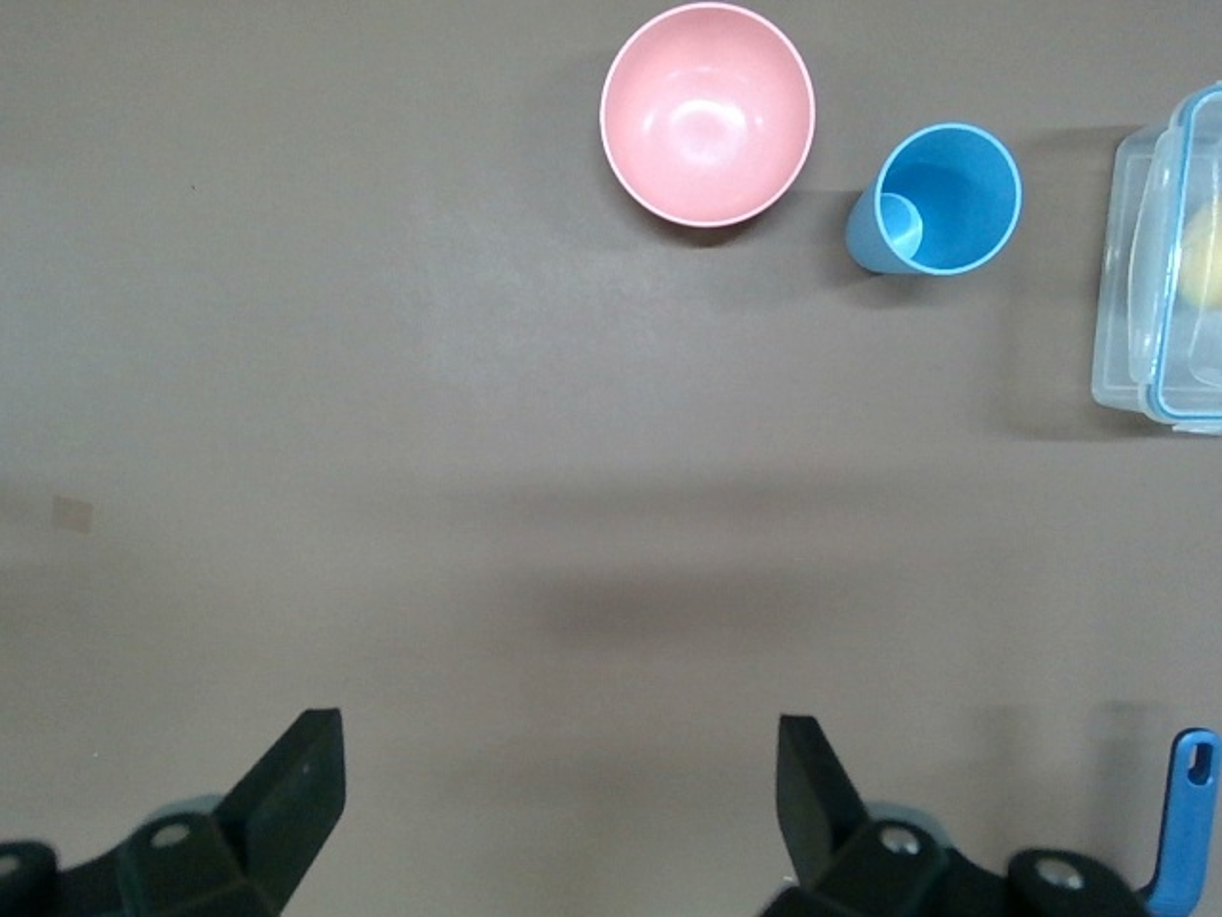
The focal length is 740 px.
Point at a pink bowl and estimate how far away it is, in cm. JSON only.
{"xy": [707, 115], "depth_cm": 49.9}
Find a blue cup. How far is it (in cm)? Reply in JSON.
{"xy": [940, 209], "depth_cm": 48.9}
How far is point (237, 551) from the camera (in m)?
0.558
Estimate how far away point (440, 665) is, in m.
0.567
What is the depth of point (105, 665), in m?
0.571
